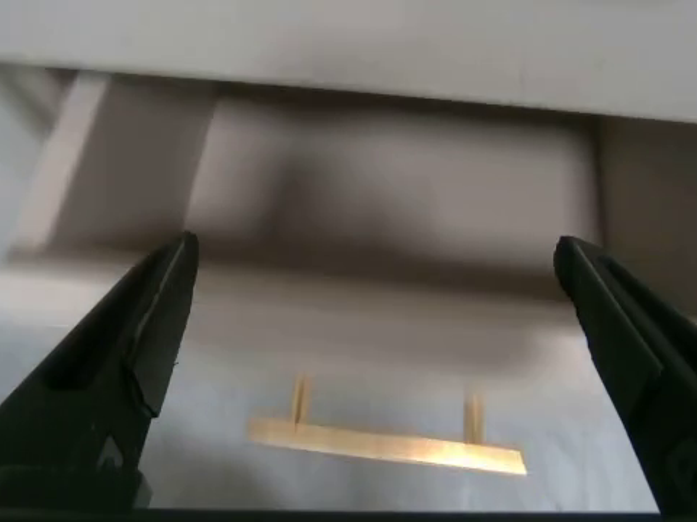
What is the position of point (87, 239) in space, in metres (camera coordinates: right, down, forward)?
(-0.145, -0.012, 0.262)

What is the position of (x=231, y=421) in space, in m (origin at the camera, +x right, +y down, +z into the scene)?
(-0.166, 0.228, 0.670)

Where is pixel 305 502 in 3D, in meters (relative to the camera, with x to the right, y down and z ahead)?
(-0.058, 0.325, 0.634)

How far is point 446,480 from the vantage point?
0.642 meters

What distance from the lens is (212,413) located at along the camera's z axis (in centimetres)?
67.8

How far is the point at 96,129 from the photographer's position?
255 mm

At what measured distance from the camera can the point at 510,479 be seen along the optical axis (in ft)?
2.083

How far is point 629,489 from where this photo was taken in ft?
2.070

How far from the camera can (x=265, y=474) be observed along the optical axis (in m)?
0.651

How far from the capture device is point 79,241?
0.255 m

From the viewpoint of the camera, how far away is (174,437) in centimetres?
66.9

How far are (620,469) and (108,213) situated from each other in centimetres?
69.5

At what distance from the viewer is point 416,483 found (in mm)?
643
